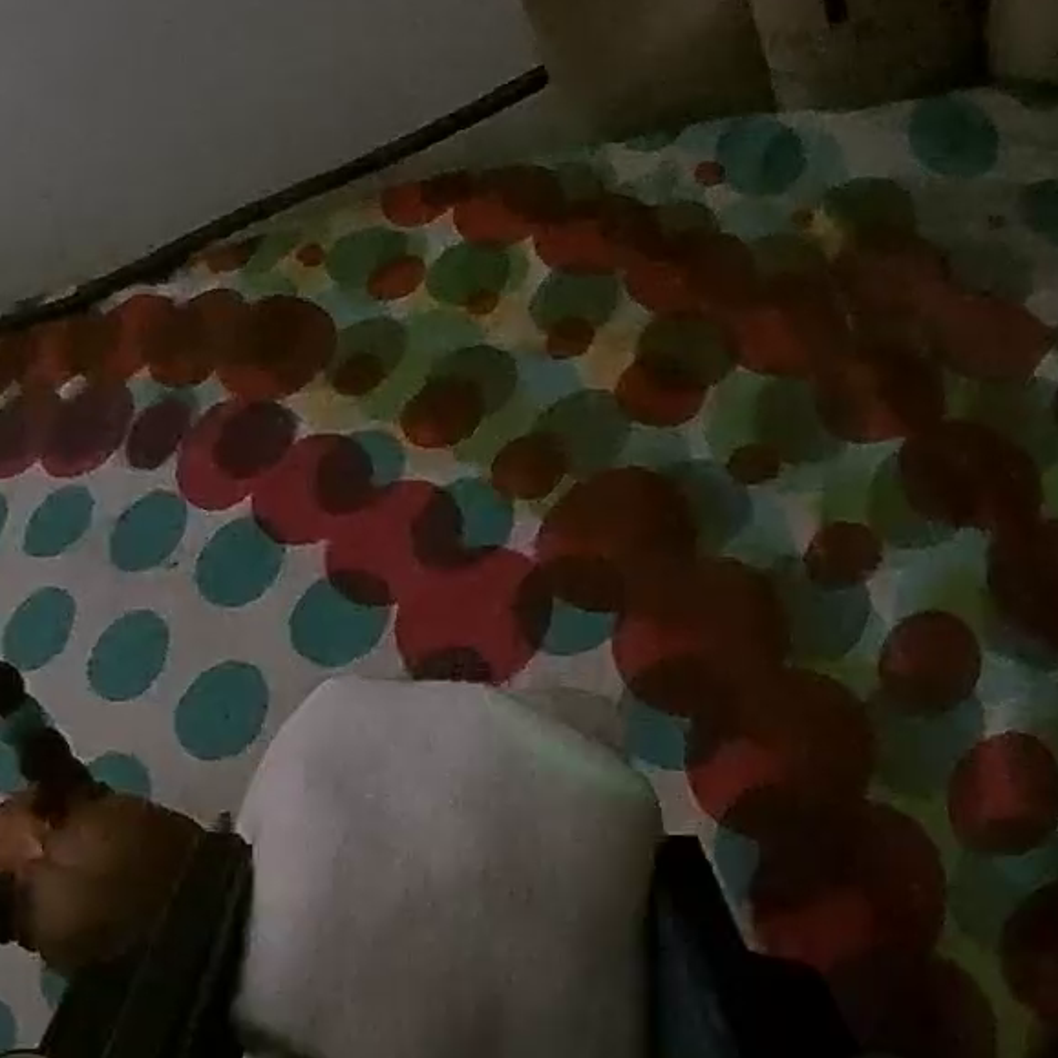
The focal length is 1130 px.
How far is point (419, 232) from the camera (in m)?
0.31
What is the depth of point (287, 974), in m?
0.10
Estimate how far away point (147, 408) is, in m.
0.31
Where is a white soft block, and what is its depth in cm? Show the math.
Location: (454, 859)
Opposite edges: (248, 933), (643, 929)
Size in the image = sqrt((643 - 248)**2 + (933 - 929)**2) = 395 px
True size ~ 3.9 cm
Depth = focal length * true size / size in the image = 1130 * 3.9 / 395 = 11.2 cm
